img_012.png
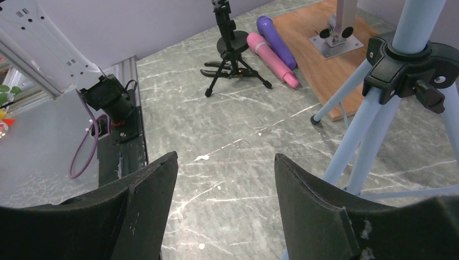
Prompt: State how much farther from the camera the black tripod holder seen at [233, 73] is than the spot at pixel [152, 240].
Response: 527 millimeters.

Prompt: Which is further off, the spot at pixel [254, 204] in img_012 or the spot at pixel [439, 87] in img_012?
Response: The spot at pixel [254, 204] in img_012.

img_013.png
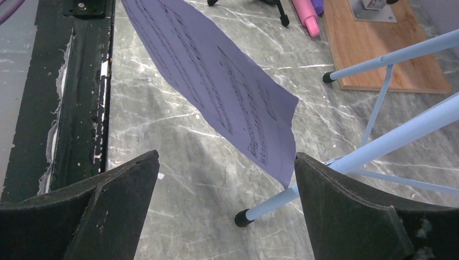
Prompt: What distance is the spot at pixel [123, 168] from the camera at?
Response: 112 millimeters.

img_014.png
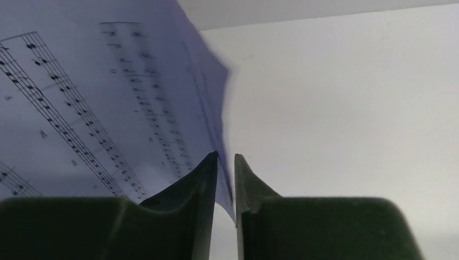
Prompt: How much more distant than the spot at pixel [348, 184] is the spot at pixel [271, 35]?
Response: 92 millimeters.

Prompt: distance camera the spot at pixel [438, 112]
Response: 283 millimeters.

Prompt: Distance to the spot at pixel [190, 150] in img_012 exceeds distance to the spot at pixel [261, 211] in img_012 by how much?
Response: 120 millimeters.

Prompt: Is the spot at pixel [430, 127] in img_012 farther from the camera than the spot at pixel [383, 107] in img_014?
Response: Yes.

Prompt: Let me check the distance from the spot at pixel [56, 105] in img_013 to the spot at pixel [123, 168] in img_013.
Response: 327 millimeters.

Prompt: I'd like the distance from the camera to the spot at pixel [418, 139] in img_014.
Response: 278 millimeters.

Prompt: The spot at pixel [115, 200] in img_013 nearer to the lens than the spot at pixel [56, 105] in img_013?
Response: Yes.

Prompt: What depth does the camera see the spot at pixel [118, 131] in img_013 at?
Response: 351 millimeters.

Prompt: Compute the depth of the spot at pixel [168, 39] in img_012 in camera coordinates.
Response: 838 millimeters.

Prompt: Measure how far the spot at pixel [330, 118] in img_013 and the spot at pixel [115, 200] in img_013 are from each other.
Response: 378 millimeters.

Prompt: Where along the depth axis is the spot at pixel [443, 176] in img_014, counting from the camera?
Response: 261 millimeters.

